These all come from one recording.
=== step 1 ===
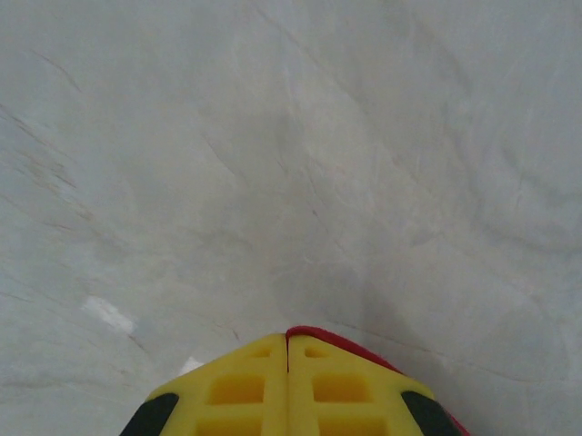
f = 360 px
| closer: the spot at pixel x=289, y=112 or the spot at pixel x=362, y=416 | the spot at pixel x=362, y=416 |
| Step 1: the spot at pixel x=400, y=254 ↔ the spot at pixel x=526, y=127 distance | 7.1 cm |
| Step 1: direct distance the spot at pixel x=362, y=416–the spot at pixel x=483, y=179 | 12.1 cm |
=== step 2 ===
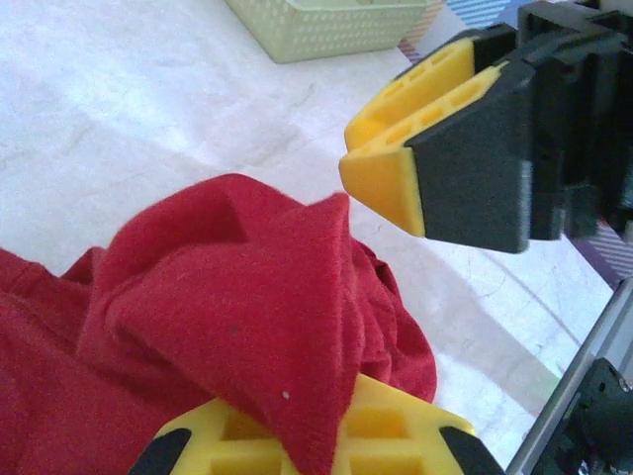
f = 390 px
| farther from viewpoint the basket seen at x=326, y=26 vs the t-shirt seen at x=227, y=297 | the basket |
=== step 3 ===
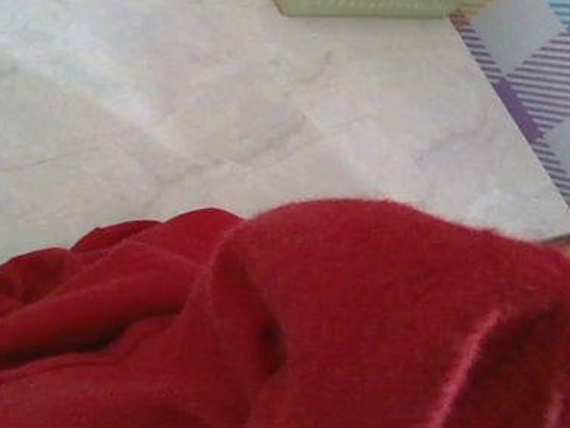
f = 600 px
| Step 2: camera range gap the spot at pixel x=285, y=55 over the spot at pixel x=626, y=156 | 38.7 cm |
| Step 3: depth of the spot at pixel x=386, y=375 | 5.1 cm |
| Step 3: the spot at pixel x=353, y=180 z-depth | 46.7 cm |
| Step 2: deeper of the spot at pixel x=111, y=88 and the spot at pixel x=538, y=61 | the spot at pixel x=111, y=88 |
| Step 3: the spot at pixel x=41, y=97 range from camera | 34.8 cm |
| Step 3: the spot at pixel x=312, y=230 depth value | 6.4 cm |
